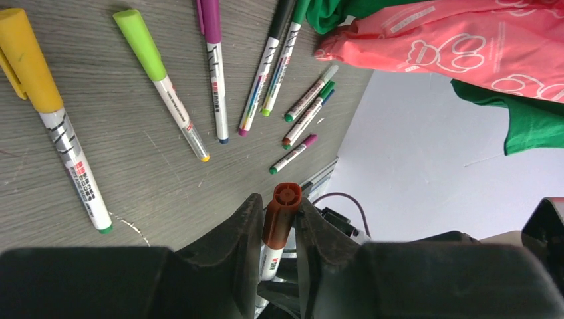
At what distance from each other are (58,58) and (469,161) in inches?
31.99

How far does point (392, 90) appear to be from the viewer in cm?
73.9

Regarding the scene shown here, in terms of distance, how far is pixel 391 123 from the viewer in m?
0.767

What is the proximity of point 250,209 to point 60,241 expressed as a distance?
14.6cm

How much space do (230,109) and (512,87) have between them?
274 mm

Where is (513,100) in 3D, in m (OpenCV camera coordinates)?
(0.252, -0.067, 0.309)

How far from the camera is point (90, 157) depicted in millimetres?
169

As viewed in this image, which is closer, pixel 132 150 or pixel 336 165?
pixel 132 150

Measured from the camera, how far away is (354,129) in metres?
0.817

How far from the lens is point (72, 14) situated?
128 millimetres

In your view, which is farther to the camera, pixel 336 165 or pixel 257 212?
pixel 336 165

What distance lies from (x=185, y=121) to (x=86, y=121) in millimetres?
64

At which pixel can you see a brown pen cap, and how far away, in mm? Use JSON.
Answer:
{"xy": [281, 216], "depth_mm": 128}

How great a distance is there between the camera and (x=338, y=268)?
38mm

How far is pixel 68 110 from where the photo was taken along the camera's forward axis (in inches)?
5.74

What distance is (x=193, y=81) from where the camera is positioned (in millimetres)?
212

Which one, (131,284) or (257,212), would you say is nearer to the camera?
(131,284)

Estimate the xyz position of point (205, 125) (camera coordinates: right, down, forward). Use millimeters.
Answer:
(-66, -31, 249)
